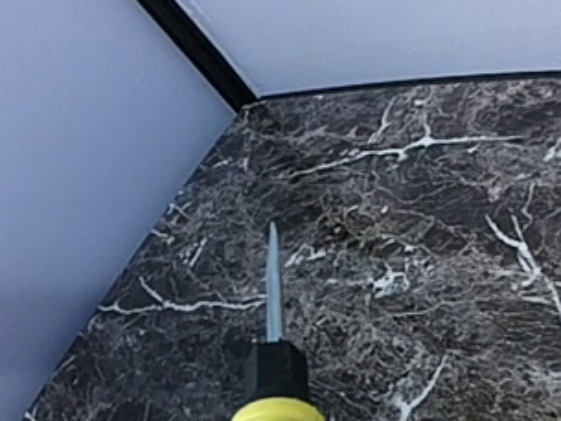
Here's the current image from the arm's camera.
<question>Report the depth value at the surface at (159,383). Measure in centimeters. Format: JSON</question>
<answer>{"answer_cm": 57.6}</answer>
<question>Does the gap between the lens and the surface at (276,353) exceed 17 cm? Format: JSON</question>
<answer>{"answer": false}</answer>
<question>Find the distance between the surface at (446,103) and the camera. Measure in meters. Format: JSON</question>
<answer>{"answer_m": 0.606}</answer>
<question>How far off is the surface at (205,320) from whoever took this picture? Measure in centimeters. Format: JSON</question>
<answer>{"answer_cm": 60.0}</answer>
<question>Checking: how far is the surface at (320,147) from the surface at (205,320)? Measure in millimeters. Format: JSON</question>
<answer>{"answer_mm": 228}</answer>
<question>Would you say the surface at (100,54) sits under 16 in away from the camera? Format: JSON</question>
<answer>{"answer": false}</answer>
